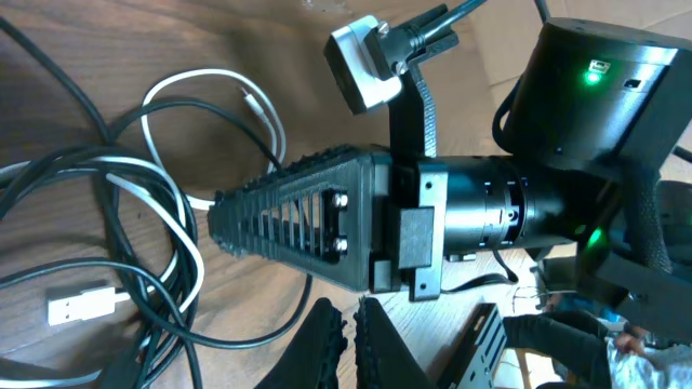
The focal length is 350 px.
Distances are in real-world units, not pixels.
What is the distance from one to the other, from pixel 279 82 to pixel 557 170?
0.224 meters

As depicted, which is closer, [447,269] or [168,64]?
[168,64]

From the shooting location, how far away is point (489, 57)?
75.6 cm

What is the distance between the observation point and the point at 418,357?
386 mm

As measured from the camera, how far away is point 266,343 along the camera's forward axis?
24.9cm

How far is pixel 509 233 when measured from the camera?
18.3 centimetres

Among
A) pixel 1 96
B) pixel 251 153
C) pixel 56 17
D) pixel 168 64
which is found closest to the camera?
pixel 1 96

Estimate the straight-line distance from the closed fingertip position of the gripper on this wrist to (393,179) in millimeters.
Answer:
76

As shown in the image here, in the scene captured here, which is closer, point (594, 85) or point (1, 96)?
point (594, 85)

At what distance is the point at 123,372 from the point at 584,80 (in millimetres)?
252

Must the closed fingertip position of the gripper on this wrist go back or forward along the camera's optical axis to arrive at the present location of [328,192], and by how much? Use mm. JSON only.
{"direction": "forward", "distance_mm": 67}

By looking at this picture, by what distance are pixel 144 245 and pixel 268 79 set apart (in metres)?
0.166

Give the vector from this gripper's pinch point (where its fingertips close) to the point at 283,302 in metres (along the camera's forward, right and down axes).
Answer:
(0.171, -0.048, 0.047)

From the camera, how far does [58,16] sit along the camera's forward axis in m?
0.190

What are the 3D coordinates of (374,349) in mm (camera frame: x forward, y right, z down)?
(67, 5, 30)

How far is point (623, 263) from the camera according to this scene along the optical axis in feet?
0.509

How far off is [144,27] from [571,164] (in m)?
0.261

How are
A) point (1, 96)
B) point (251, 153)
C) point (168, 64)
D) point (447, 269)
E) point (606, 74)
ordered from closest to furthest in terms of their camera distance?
point (606, 74), point (1, 96), point (168, 64), point (251, 153), point (447, 269)

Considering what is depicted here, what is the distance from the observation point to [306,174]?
0.514 feet

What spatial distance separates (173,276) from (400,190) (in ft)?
0.483

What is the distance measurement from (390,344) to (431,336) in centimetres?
38.1

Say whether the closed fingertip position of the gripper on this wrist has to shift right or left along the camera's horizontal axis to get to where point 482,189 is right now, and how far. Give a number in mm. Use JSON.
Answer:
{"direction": "right", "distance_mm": 67}

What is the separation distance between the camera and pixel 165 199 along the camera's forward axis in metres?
0.205

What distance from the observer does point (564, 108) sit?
0.154m

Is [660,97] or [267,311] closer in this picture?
[660,97]

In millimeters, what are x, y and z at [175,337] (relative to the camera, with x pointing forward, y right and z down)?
(197, -98, 80)

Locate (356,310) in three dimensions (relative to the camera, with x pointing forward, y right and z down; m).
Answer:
(0.324, 0.007, 0.107)
